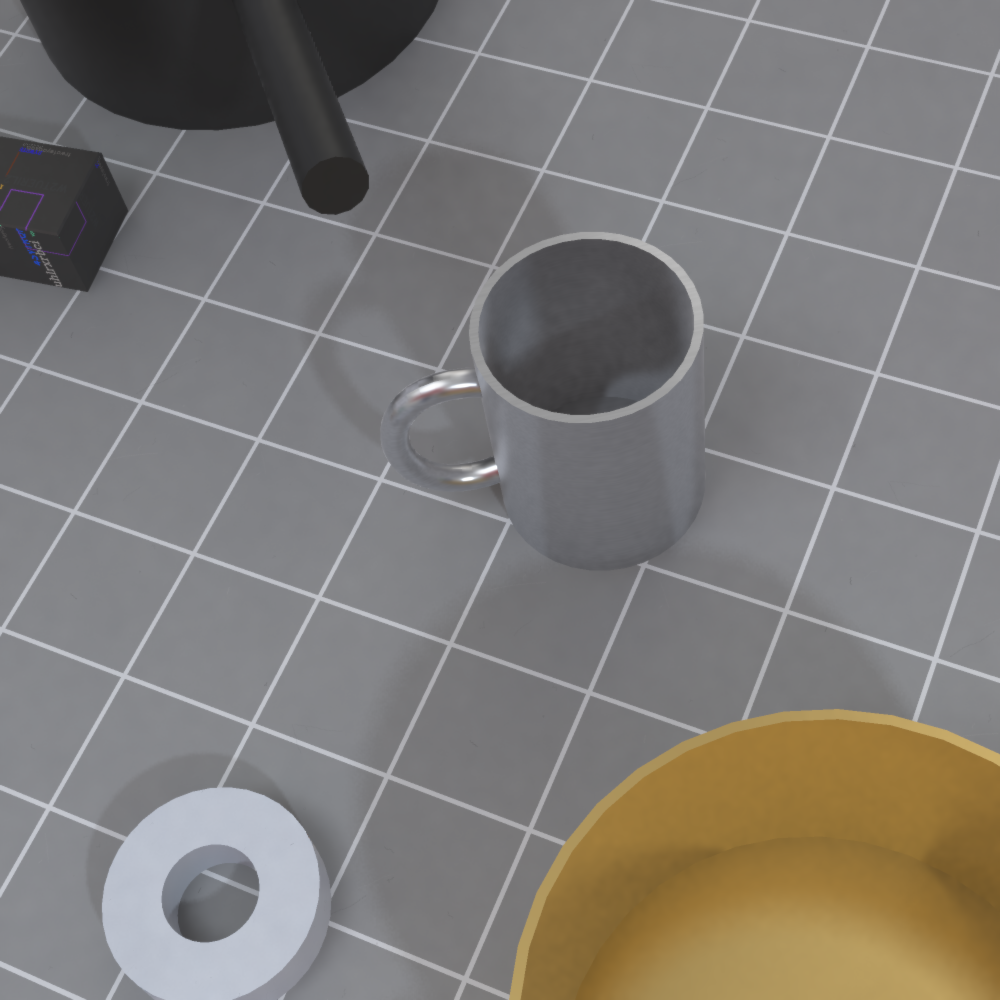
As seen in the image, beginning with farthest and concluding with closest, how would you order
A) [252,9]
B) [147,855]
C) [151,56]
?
[151,56] > [252,9] > [147,855]

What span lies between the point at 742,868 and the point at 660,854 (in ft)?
0.120

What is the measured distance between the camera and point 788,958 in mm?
526

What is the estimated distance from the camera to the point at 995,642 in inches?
22.65

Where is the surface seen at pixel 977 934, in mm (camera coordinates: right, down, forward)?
(148, 134, 523)

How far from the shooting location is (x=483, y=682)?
589 millimetres

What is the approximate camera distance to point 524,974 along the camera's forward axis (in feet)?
1.449

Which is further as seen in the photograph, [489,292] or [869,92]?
[869,92]

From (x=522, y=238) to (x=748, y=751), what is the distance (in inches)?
10.90

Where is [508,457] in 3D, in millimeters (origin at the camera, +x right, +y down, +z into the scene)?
(3, -14, 565)

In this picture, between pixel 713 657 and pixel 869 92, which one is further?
pixel 869 92

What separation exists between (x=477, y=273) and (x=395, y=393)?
64 millimetres

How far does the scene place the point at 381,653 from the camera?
0.599m

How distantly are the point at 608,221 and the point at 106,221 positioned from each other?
0.207 metres

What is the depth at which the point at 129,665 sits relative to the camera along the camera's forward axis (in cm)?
60.8

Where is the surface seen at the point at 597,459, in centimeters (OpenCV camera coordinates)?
(3.1, -1.3, 54.0)

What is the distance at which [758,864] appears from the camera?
21.34 inches

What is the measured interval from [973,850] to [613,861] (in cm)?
10.9

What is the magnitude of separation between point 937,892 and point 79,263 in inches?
16.02

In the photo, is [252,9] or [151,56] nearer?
[252,9]

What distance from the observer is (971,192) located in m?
0.672

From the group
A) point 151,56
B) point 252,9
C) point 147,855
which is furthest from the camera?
point 151,56

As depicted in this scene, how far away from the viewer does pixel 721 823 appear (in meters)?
0.524
